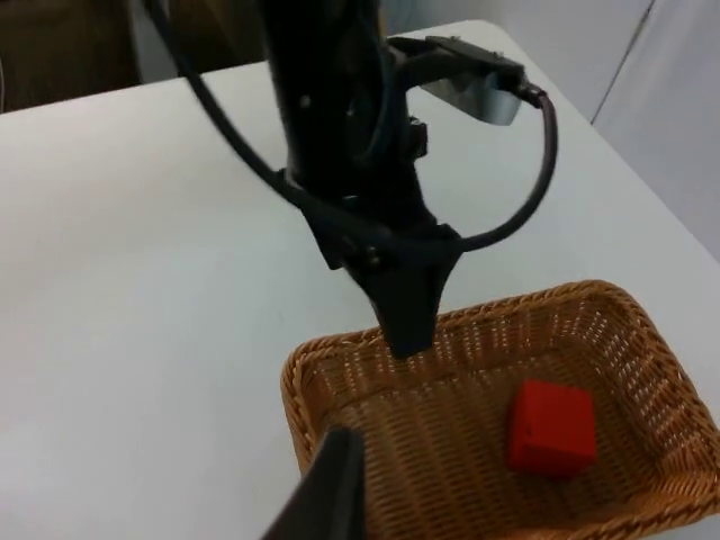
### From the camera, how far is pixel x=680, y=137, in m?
Around 0.667 m.

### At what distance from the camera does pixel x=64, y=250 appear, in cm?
Around 58.5 cm.

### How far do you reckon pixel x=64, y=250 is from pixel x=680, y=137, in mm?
Around 575 mm.

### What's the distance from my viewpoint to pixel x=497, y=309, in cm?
Around 52.1 cm.

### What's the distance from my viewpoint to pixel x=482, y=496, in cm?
Around 49.3 cm.

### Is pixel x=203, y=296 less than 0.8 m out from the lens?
Yep.

